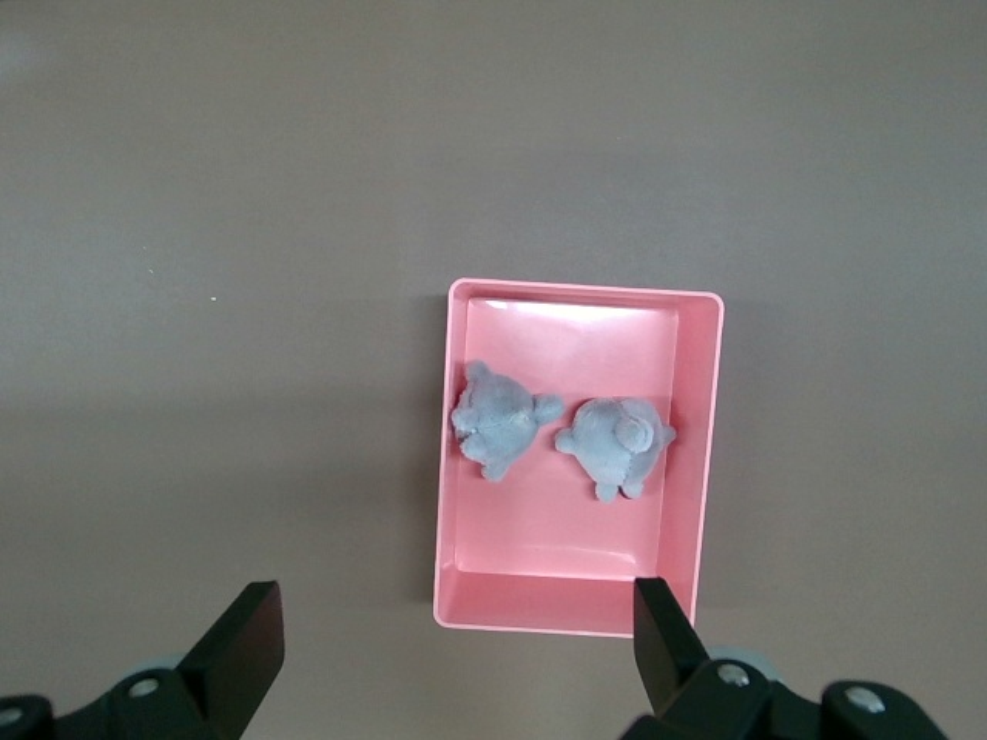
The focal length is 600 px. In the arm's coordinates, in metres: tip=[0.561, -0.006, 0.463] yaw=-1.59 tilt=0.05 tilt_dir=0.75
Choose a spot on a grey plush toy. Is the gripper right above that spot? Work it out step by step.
Grey plush toy: at (498, 417)
Where the gripper would land: (496, 402)
Error right in the image: about 0.003 m
Error up in the image: about -0.013 m
Image right, in the arm's axes = (cos(yaw), sin(yaw)) = (cos(-1.59), sin(-1.59)) = (-0.019, -1.000)
Image up, in the arm's axes = (-sin(yaw), cos(yaw)) = (1.000, -0.019)
Move = error right * image right + error up * image up = 0.003 * (-0.019, -1.000) + (-0.013) * (1.000, -0.019) = (-0.013, -0.003) m
Goal = tip + move = (0.561, -0.006) + (-0.013, -0.003) = (0.548, -0.009) m
Length of the move = sqrt((-0.013)^2 + (-0.003)^2) = 0.013 m
Lined up (within 0.02 m)? 0.013 < 0.02, so yes
